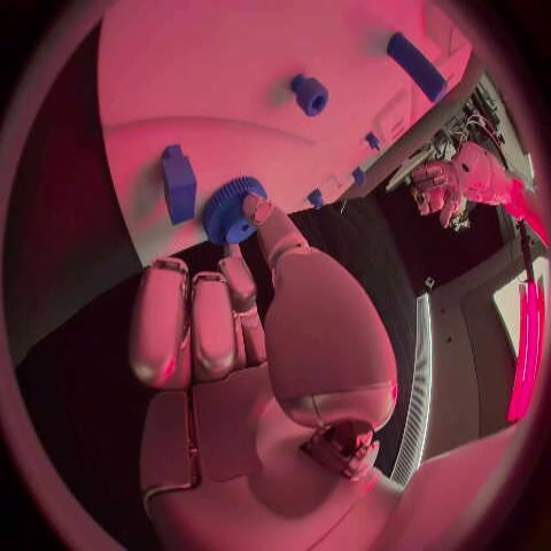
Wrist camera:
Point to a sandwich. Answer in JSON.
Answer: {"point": null}
how far away is the spot at pixel x=361, y=268 from the camera in this shot
[cm] Answer in JSON.
Answer: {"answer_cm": 110.3}
Find the gear. Give the pixel, then the depth in cm. Answer in JSON.
Answer: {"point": [234, 209], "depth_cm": 11.4}
How far away does the blue block at pixel x=178, y=183 sit from the point where this was shot? [cm] Answer in JSON.
Answer: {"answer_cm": 5.4}
